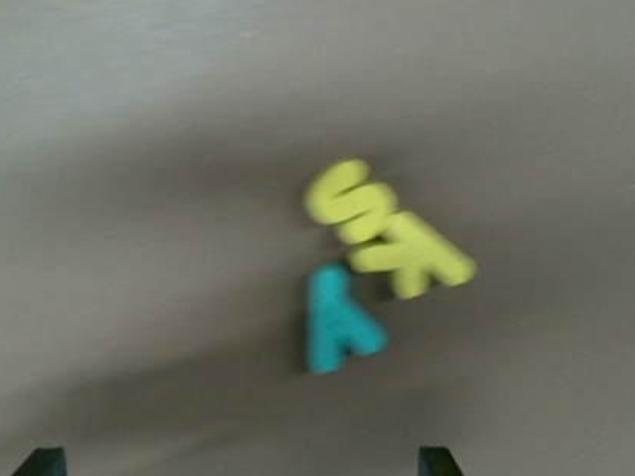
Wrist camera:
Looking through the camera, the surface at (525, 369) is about 21.1 cm away.
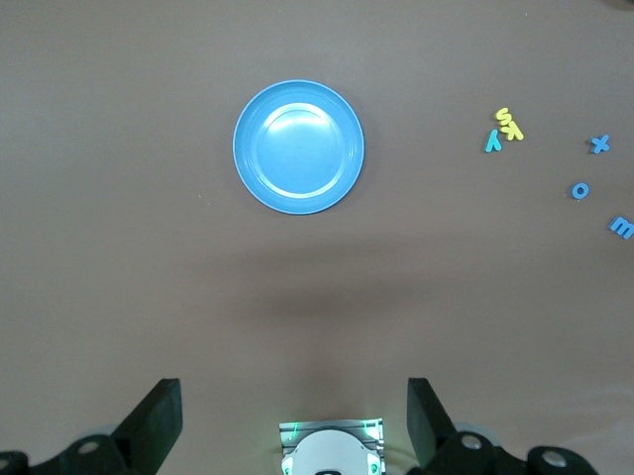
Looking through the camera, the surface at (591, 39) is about 55.2 cm away.
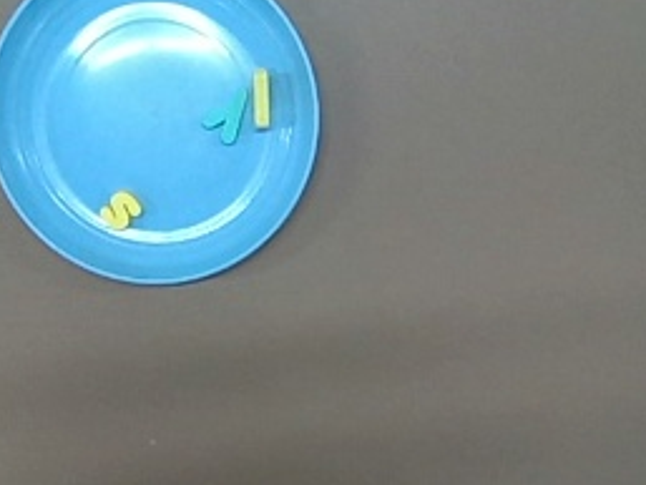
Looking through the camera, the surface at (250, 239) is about 59.4 cm away.
